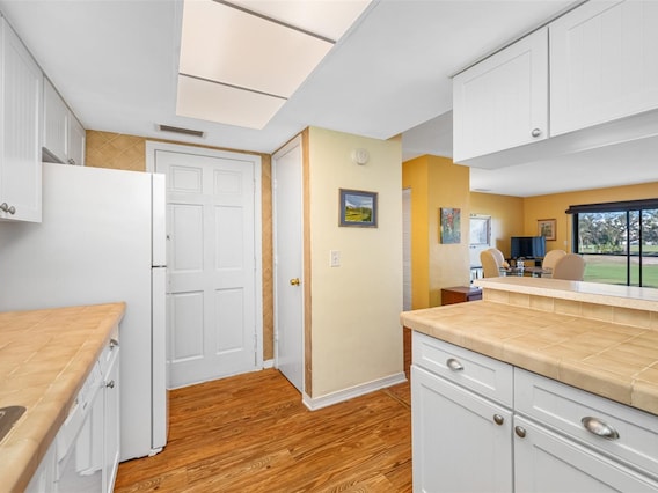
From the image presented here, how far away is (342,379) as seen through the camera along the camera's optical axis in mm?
2548

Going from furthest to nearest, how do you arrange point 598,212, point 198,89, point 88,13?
point 598,212 > point 198,89 > point 88,13

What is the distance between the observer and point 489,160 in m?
1.65

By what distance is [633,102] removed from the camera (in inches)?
40.0

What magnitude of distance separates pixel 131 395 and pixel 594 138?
2.73 metres

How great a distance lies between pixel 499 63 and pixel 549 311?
1201 mm

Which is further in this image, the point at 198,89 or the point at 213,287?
the point at 213,287

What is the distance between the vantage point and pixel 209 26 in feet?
4.39

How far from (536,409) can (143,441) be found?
2123mm

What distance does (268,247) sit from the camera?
10.6 ft

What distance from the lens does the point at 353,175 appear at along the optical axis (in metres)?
2.61

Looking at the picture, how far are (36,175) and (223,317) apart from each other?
1.80 meters

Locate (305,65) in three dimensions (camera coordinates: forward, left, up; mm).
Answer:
(1611, 118, 934)

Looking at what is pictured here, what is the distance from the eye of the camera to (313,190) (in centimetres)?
244

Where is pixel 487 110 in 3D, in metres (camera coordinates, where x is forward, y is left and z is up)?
(1.50, -0.79, 0.67)

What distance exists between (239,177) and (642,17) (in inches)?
112

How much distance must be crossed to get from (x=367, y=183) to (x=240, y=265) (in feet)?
4.85

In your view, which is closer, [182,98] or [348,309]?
[182,98]

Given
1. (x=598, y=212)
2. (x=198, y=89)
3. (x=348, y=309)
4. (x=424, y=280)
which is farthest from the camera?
(x=598, y=212)

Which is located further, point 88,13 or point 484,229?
point 484,229

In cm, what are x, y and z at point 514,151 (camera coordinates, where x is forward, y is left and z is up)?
(147, -91, 46)

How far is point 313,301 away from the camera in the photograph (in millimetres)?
2440

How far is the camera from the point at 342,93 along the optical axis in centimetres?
188
